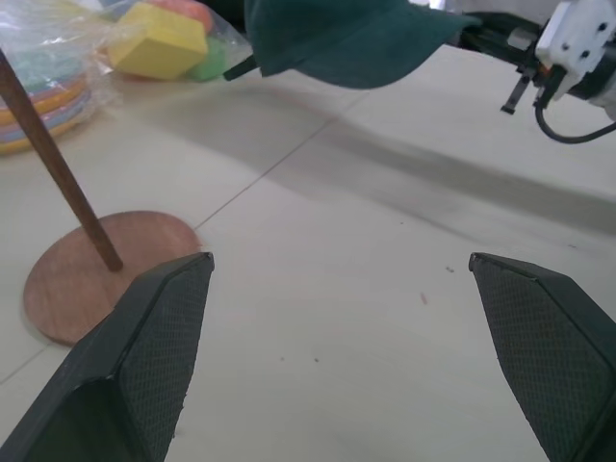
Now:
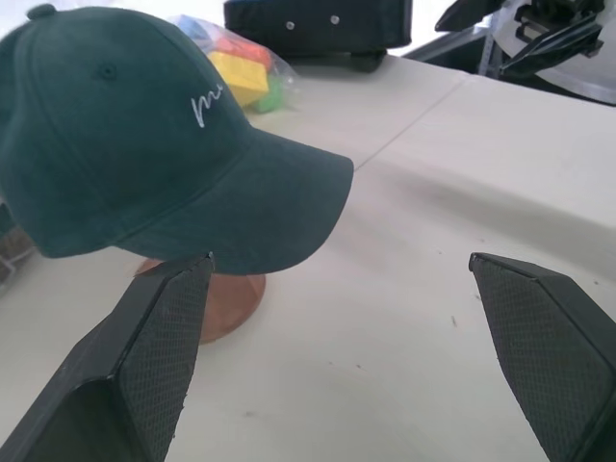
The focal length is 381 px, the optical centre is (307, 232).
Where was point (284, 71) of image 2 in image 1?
[226, 31]
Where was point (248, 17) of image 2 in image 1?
out of view
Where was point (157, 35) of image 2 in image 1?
out of view
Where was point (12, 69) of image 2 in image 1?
out of view
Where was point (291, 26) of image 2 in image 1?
out of view
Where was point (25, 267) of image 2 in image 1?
out of view
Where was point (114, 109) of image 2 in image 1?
out of view
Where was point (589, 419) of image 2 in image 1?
on the gripper
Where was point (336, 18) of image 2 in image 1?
out of view
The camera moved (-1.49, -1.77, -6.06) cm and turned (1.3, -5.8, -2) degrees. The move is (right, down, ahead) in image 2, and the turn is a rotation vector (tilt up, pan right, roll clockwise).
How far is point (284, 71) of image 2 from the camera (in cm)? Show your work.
In image 1: (226, 31)
Lens distortion: small
With the camera's turn undone = (226, 31) rotated by (-1.3, 5.8, 2) degrees = (273, 43)
Parallax in y = 43 - 71 = -28 px
Pixels from centre = 43 - 232 = -189 px
Depth = (focal length · move down - pixels from centre · move ahead) / parallax = (381 · (-1.77) - (-189) · (-6.06)) / (-28) = (-674.37 - 1145.34) / (-28) = -1819.71 / (-28) = 65.0 cm
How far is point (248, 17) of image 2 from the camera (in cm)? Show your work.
In image 1: out of view, so can't triangulate
Depth by eye ≈ 72.2 cm
